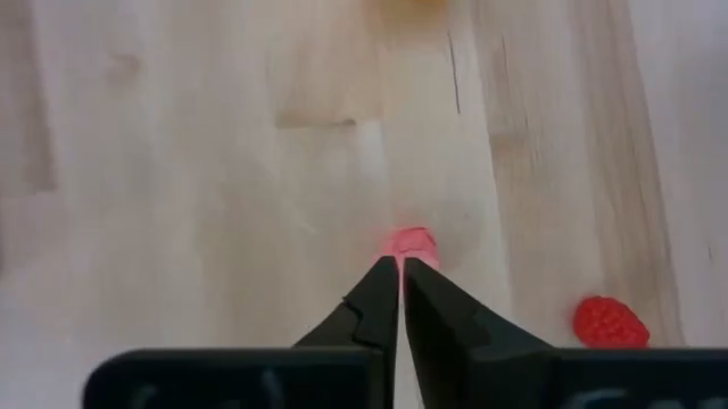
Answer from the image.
**Along the tool's up/down axis, how far is the red raspberry at (611,324) from the gripper's pointing line in inches? Digits only. Use signs: + is up.**
-1.9

**Is the red raspberry at (611,324) left or right of the gripper, and by how much in inches? Digits only. Count left as positive.**
-3.8

**Would a 3 inches advance of the TCP along its approach vector fall short of the red raspberry at (611,324)?**
no

